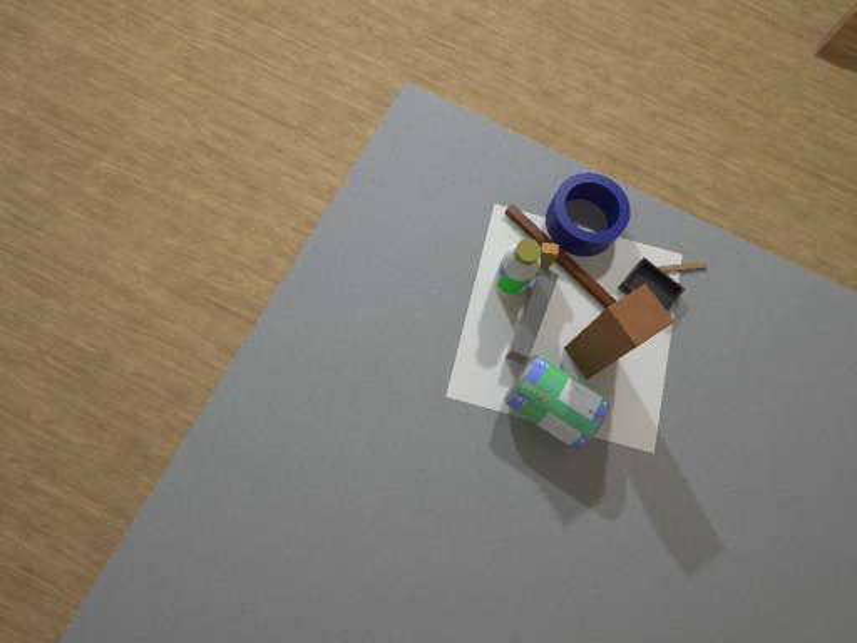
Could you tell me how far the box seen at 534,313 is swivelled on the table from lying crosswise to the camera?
about 68°

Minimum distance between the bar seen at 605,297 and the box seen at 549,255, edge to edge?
about 11 mm

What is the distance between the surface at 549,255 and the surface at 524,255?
about 76 mm

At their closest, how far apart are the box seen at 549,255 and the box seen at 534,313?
about 10 mm

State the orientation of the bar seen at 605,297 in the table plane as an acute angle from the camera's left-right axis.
about 46°

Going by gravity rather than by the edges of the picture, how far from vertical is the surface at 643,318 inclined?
about 90°

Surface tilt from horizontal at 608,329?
about 90°

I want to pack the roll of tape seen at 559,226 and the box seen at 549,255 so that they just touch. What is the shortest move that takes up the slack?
about 31 mm

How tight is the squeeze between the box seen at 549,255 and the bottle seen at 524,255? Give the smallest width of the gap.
about 12 mm

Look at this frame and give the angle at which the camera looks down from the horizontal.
about 72°

